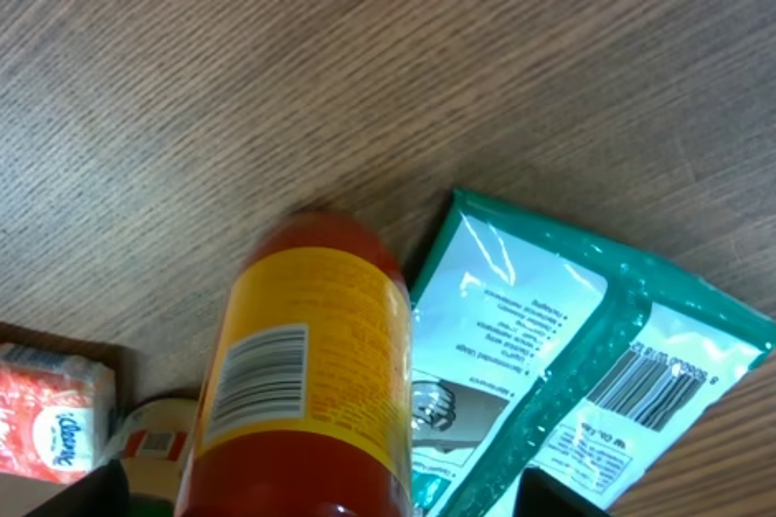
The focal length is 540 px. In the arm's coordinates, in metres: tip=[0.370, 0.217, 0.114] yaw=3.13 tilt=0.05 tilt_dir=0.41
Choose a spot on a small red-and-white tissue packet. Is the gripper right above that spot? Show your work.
Small red-and-white tissue packet: at (18, 398)
Going straight down, the gripper lands at: (338, 246)
Error right in the picture ≈ -0.129 m
Error up in the picture ≈ -0.062 m
Picture right, in the arm's axes = (cos(yaw), sin(yaw)) = (cos(3.13), sin(3.13)) = (-1.000, 0.012)
Picture up, in the arm's axes = (-sin(yaw), cos(yaw)) = (-0.012, -1.000)
Move = error right * picture right + error up * picture up = -0.129 * (-1.000, 0.012) + (-0.062) * (-0.012, -1.000) = (0.130, 0.060) m
New position = tip + move = (0.370, 0.217) + (0.130, 0.060) = (0.500, 0.277) m
Length of the move = sqrt(0.130^2 + 0.060^2) = 0.143 m
Lined up (within 0.02 m)? 0.143 >= 0.02, so no
